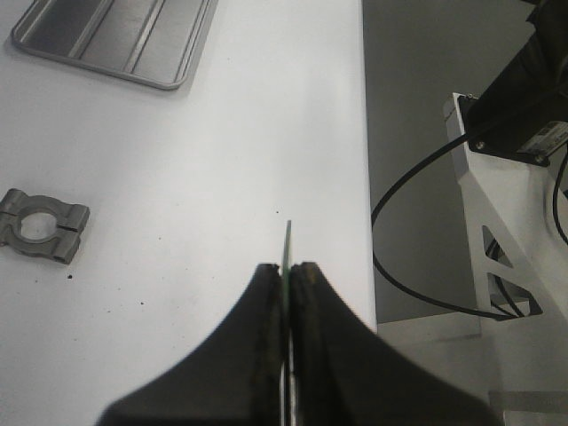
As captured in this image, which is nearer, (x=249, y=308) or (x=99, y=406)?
(x=249, y=308)

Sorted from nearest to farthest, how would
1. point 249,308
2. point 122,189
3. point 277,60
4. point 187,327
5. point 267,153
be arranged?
point 249,308, point 187,327, point 122,189, point 267,153, point 277,60

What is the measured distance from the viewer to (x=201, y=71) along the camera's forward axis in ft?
1.374

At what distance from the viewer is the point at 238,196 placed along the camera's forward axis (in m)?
0.350

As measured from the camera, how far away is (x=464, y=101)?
1.641 ft

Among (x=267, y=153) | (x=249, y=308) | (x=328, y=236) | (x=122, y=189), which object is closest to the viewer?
(x=249, y=308)

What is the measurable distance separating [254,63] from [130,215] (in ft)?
0.701

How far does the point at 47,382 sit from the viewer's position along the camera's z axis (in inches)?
9.69

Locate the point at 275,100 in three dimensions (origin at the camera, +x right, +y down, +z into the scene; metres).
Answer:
(-0.009, -0.090, 0.424)

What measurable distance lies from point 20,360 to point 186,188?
0.154 meters

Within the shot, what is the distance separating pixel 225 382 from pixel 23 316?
0.250 m

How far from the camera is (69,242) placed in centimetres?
28.0

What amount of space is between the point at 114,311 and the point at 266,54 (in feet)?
0.986

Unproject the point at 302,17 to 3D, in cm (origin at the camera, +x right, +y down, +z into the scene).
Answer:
(2.1, -20.7, 51.6)

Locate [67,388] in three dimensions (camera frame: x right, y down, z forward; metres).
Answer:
(-0.123, 0.110, 0.247)

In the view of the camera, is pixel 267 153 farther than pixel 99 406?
Yes

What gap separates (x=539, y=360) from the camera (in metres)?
0.420

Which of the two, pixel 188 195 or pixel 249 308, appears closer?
pixel 249 308

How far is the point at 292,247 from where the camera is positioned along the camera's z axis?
0.337 m

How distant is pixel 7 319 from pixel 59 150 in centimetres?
12.9

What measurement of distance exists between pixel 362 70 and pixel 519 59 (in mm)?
155

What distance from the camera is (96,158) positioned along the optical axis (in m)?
0.334

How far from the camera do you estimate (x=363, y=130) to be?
43.4cm
